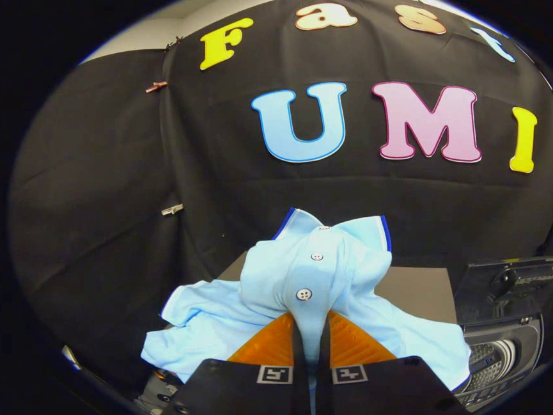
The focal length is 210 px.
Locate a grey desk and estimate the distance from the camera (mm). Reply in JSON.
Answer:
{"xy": [420, 293], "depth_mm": 205}

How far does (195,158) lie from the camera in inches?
35.10

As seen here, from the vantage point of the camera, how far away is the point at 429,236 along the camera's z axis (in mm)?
619

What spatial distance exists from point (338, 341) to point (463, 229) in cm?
79.7

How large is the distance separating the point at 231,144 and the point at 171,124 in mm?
402

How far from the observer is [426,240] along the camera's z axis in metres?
0.630

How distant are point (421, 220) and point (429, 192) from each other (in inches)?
4.91

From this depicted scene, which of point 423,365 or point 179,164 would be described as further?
point 179,164

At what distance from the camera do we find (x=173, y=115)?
33.22 inches

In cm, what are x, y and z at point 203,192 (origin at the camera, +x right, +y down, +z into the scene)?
(-34.8, -8.4, 95.6)

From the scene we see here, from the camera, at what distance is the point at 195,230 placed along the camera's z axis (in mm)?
1016

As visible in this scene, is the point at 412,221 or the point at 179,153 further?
the point at 179,153

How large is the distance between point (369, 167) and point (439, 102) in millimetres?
367

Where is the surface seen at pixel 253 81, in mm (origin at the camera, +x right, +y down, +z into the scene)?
(-111, -537, 644)

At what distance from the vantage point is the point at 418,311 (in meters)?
0.180

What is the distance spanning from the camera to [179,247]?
3.299ft

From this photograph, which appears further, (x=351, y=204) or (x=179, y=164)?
(x=179, y=164)

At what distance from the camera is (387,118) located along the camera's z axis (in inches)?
20.99
